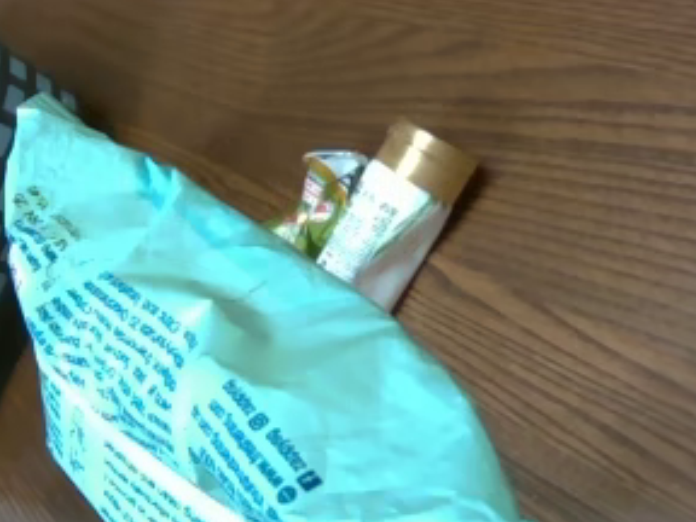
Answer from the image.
> Find the distance between the spot at (x=80, y=27) and the camera. Use inches.
28.9
> How far is the spot at (x=598, y=453) to the spot at (x=80, y=27), in inches?
24.0
> From this vantage point, how far off is the spot at (x=334, y=102), in inches?
19.8
> Between the spot at (x=310, y=18) and the spot at (x=598, y=453), which is at greater depth?
spot at (x=310, y=18)
> Give me the range from the camera to the spot at (x=107, y=225). Use inches.
4.6
